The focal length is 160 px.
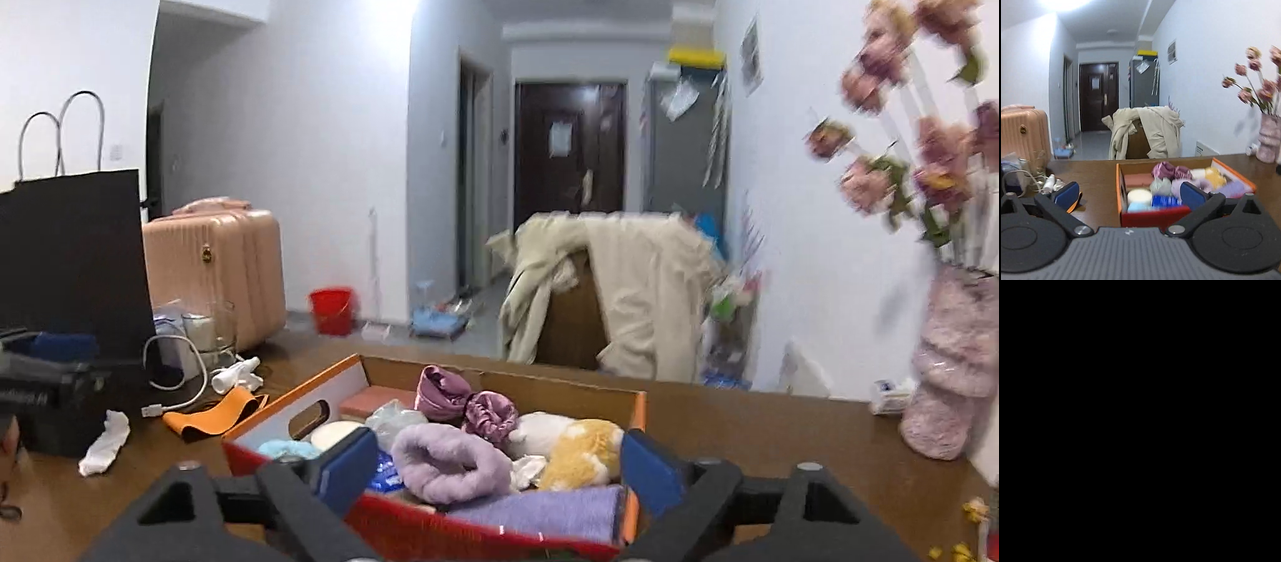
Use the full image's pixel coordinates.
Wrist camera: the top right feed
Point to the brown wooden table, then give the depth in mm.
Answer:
(1092,170), 576 mm

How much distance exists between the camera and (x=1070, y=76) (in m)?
3.658

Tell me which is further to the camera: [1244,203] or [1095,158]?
[1095,158]

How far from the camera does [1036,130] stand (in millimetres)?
453

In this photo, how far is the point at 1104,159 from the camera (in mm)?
2699

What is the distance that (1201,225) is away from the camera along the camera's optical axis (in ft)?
0.209

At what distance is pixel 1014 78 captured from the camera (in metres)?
2.077

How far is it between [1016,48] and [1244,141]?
11.767ft

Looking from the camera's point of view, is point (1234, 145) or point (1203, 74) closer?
point (1234, 145)

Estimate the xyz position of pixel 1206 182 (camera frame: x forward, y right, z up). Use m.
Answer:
(0.425, 0.192, -0.121)

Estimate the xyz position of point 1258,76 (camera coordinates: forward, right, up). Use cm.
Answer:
(73.4, 72.6, 39.1)

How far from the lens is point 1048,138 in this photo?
0.556 meters

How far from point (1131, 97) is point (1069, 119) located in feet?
5.921

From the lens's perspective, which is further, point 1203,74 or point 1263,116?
point 1203,74

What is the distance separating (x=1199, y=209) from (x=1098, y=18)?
360.0 cm

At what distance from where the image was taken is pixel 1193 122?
1722 millimetres

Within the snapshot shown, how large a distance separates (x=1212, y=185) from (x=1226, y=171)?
76 mm

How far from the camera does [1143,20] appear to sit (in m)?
2.497
